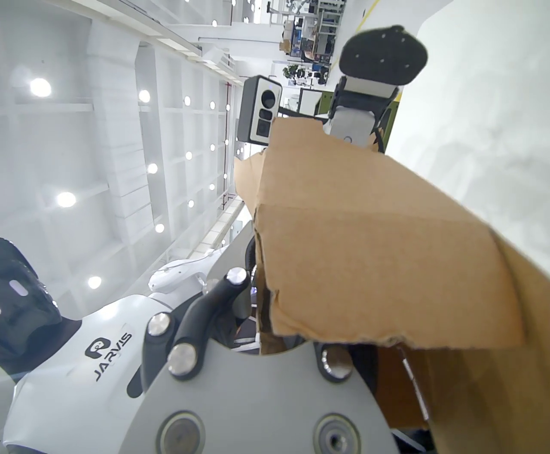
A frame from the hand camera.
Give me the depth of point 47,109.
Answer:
3.03 metres
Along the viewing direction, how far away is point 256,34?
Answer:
5.13 metres
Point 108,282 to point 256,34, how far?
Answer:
7.06 metres
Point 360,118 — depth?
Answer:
0.18 metres
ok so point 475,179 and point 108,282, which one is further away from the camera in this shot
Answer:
Point 108,282
